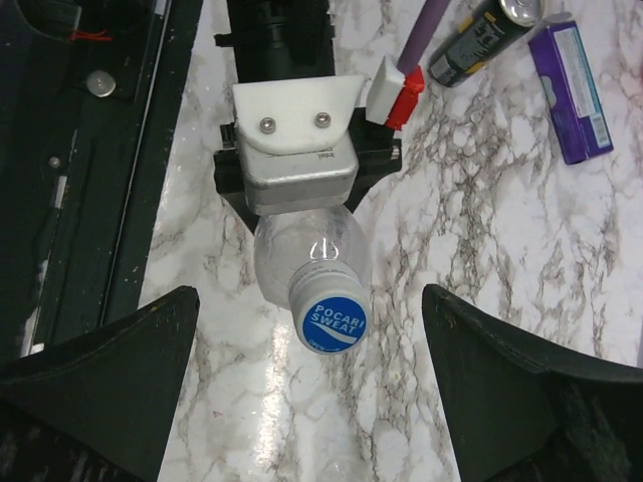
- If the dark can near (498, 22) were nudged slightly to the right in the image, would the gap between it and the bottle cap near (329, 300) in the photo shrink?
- No.
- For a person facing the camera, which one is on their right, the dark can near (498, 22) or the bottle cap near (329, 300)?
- The bottle cap.
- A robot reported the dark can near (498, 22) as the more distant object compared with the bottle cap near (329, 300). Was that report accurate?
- Yes.
